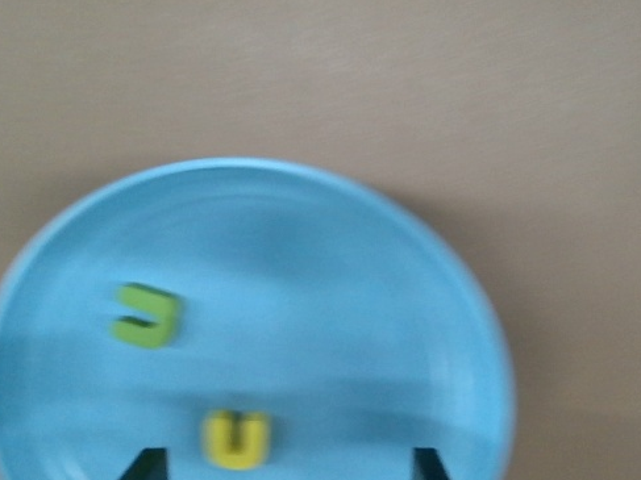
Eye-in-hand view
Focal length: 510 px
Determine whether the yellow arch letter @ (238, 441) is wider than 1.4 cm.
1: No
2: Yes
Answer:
2
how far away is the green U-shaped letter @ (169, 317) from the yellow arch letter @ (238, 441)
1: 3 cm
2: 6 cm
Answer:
2
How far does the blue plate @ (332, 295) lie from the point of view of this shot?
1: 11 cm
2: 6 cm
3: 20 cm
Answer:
3
